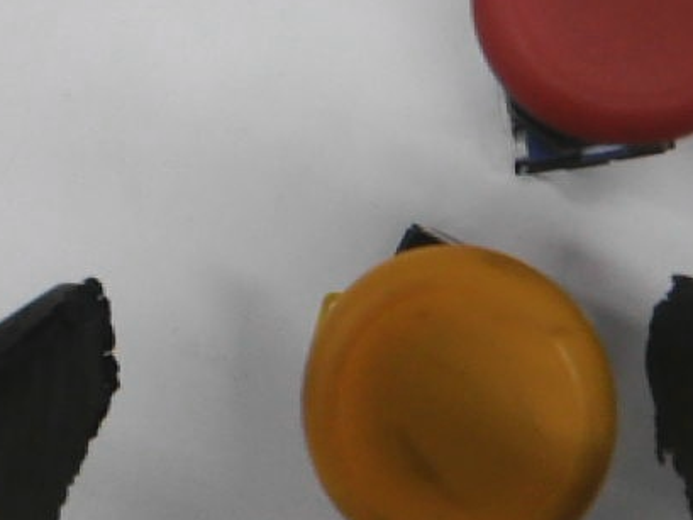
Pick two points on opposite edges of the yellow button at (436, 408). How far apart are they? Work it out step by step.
Real size: about 3.8 cm
Edges: (304, 408), (614, 408)
Apparent size = 614 - 304 = 310 px
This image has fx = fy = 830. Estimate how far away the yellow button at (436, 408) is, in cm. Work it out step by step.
Distance = focal length * real size / apparent size = 830 * 3.8 / 310 = 10.2 cm
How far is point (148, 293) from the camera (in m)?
0.18
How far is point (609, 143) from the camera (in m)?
0.10
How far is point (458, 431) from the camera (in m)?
0.10
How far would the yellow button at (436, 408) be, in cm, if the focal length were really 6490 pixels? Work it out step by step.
Distance = focal length * real size / apparent size = 6490 * 3.8 / 310 = 79.6 cm
